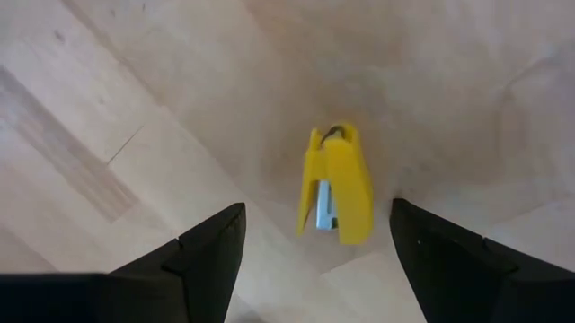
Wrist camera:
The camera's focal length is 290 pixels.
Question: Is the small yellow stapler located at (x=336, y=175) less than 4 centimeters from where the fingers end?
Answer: yes

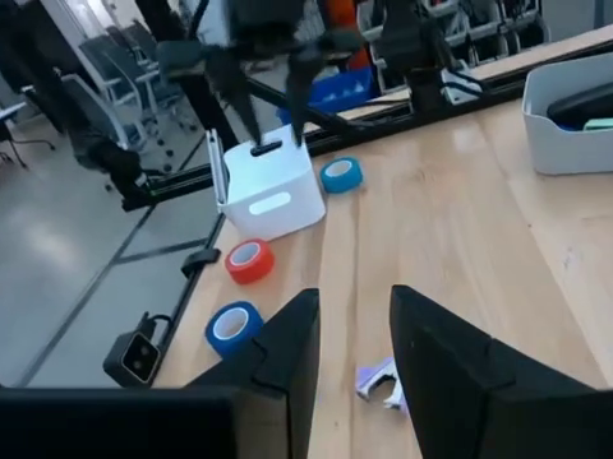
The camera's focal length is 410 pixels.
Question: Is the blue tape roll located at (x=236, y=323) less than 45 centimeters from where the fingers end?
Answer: yes

